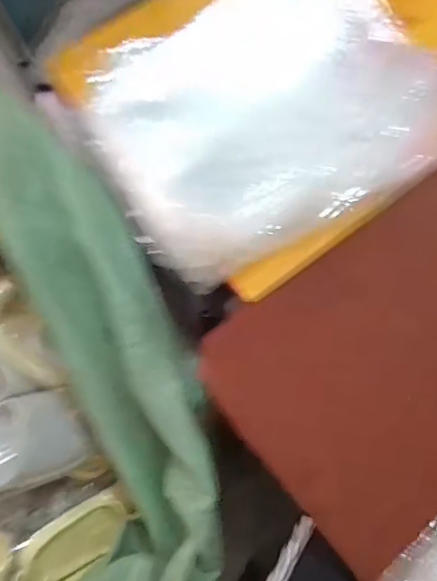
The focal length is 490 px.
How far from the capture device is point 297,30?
0.733 m

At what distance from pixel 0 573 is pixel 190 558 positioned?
0.265 meters

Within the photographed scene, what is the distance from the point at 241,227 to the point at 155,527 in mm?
392

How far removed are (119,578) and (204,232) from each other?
1.428 ft

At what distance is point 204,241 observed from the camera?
1.991ft

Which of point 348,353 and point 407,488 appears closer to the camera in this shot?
point 407,488

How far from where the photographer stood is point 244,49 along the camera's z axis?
73.3 cm

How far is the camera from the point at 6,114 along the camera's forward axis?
626 millimetres

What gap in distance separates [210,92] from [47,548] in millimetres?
652

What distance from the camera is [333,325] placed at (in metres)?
0.613

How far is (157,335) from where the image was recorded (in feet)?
2.014

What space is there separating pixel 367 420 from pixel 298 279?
0.643 ft

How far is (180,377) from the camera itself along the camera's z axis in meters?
0.606

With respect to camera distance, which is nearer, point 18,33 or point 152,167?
point 152,167

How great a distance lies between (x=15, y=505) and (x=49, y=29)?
0.730 metres

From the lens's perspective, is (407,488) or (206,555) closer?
(407,488)

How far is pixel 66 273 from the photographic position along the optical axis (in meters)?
0.609

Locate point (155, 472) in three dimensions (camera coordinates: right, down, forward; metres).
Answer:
(-0.080, 0.231, 0.604)

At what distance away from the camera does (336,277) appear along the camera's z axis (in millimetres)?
613

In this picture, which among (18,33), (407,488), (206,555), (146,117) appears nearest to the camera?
(407,488)

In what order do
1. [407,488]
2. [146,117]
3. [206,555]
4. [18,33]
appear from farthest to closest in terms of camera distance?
1. [18,33]
2. [146,117]
3. [206,555]
4. [407,488]

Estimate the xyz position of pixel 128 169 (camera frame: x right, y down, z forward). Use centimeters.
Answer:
(-10.9, -14.7, 62.8)

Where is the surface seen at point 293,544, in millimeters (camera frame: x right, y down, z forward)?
(84, 286, 522)
